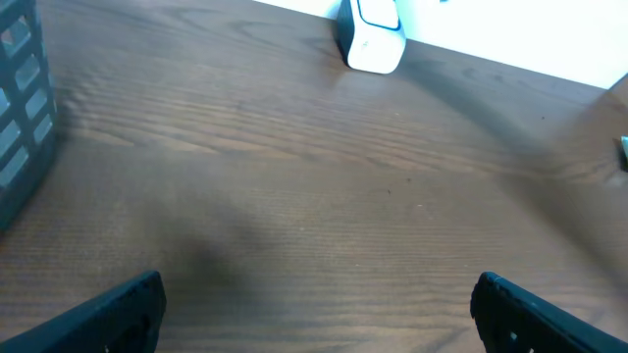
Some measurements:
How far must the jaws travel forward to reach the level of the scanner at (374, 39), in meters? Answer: 0.430
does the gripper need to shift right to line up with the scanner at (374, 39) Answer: Yes
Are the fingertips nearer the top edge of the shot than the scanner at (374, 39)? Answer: No
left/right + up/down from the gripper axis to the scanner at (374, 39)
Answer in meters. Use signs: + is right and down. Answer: [0.083, -0.049]
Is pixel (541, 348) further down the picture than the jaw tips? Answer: Yes
